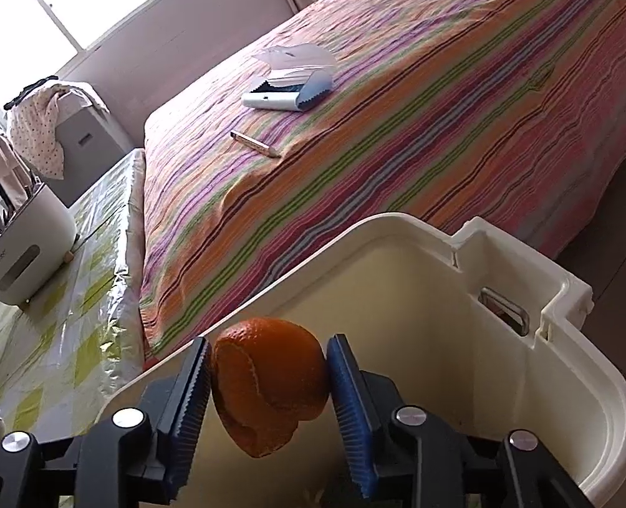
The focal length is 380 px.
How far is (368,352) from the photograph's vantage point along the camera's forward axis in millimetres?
222

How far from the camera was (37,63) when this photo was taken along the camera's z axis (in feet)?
6.363

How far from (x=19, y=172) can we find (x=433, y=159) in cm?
193.9

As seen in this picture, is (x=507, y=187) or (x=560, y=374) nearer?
(x=560, y=374)

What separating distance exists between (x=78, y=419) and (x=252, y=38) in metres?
2.905

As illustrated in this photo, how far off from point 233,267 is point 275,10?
9.402 ft

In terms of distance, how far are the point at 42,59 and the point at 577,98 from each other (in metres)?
2.968

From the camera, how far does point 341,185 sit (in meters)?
0.338

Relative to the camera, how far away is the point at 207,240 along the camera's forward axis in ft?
1.070

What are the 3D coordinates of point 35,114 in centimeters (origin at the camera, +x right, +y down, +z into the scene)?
(-154.9, -80.2, 165.1)

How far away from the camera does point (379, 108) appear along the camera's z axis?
1.122 feet

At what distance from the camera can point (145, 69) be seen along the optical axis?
2.319 m

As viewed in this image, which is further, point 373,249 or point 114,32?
point 114,32

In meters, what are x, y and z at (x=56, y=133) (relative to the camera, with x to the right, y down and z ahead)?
(-1.442, -0.692, 1.749)

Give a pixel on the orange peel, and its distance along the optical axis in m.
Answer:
[269, 385], 0.100 m

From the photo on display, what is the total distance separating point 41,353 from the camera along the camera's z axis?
0.342m

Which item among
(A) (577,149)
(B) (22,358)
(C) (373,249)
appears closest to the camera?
(C) (373,249)

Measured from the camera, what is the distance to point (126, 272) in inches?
15.14
